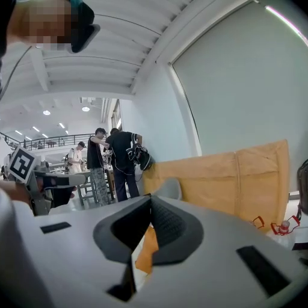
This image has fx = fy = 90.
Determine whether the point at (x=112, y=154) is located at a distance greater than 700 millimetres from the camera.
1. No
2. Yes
2

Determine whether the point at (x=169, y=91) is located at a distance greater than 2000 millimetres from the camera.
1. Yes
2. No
2

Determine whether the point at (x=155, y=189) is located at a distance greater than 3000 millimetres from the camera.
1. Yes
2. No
2

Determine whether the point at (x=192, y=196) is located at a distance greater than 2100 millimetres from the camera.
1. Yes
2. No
2

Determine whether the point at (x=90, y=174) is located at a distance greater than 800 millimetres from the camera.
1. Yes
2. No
1

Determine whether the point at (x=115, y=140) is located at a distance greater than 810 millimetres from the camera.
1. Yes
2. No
1

